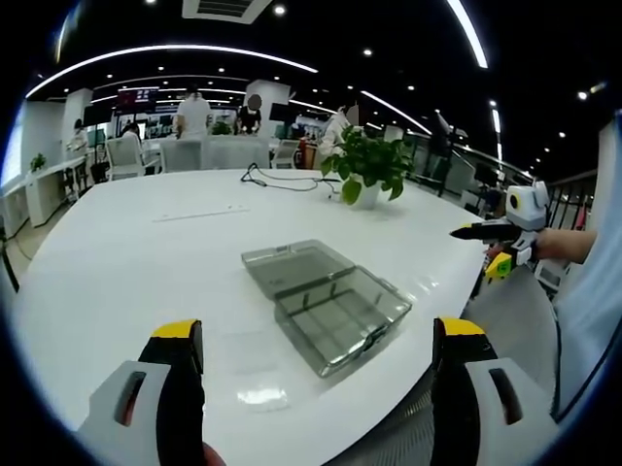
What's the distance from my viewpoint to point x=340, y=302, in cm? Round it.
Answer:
Seen from the camera, point x=340, y=302 lies at a depth of 31 centimetres.
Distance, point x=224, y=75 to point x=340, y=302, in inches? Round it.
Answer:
The Euclidean distance from point x=224, y=75 to point x=340, y=302 measures 228 inches.
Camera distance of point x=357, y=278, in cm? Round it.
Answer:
Measured from the camera, point x=357, y=278 is 33 centimetres away.
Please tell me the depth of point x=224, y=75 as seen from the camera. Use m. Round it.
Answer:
The z-distance from the camera to point x=224, y=75 is 3.68 metres.
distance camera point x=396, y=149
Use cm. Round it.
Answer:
Seen from the camera, point x=396, y=149 lies at a depth of 66 centimetres.
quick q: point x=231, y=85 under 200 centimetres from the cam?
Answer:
No
